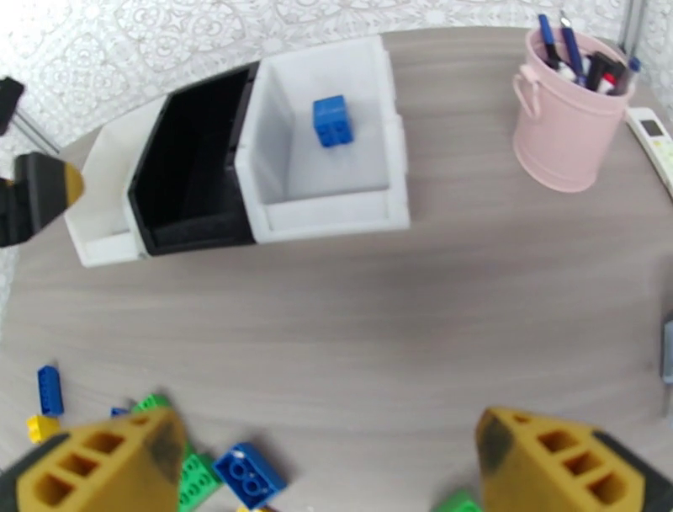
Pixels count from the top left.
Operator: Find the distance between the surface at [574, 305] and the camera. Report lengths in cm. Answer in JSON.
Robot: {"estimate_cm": 21}
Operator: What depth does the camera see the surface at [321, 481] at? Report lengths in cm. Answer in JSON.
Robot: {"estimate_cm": 21}
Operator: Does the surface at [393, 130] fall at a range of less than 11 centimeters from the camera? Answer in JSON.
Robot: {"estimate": false}
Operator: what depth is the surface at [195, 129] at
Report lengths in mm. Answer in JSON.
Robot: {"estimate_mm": 371}
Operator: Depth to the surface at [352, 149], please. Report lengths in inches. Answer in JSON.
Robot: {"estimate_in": 13}
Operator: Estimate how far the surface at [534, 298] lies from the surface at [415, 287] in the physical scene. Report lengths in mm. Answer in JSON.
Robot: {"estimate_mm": 93}
